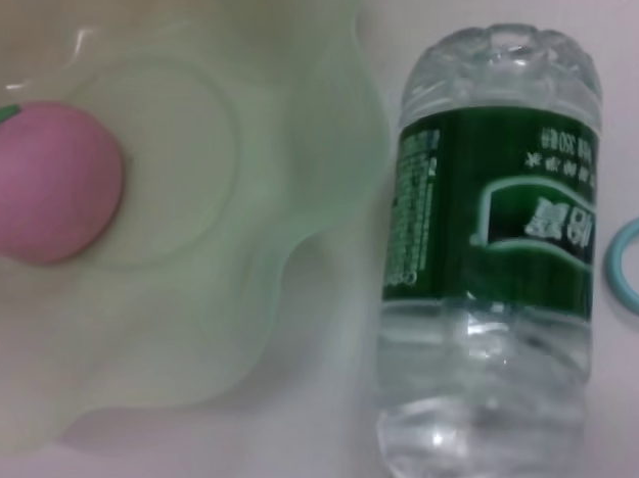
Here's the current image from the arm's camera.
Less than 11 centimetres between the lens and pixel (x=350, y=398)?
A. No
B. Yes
A. No

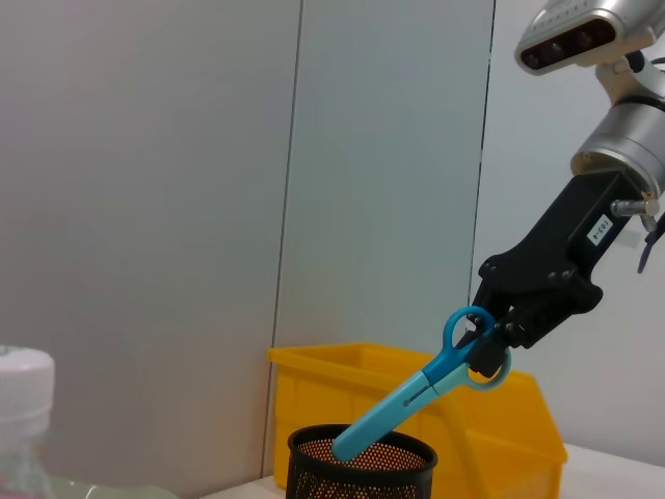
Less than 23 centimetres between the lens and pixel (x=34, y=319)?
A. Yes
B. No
B. No

